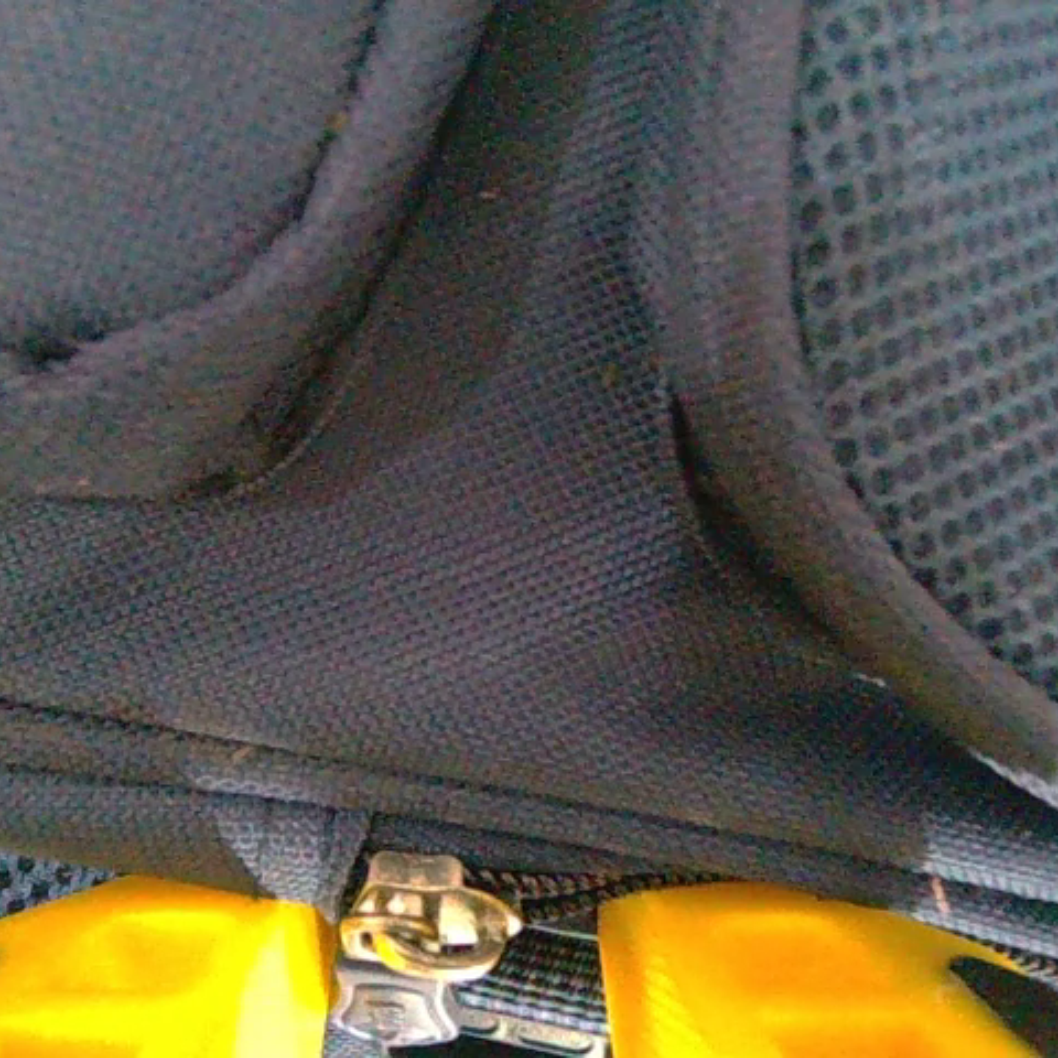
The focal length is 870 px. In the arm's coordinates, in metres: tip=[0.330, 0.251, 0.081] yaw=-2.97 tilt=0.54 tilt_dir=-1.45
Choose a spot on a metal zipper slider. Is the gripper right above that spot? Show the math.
Metal zipper slider: at (417, 915)
Where the gripper would land: (470, 871)
Gap right in the image ≈ -0.005 m
Gap up in the image ≈ 0.000 m
Image right, in the arm's axes = (cos(yaw), sin(yaw)) = (cos(-2.97), sin(-2.97)) = (-0.985, -0.171)
Image up, in the arm's axes = (-sin(yaw), cos(yaw)) = (0.171, -0.985)
Move = gap right · image right + gap up · image up = -0.005 · (-0.985, -0.171) + 0.000 · (0.171, -0.985) = (0.005, 0.001) m
New position = tip + move = (0.330, 0.251) + (0.005, 0.001) = (0.335, 0.252) m
Length of the move = √(0.005² + 0.001²) = 0.005 m
Lined up (within 0.02 m)? 0.005 < 0.02, so yes
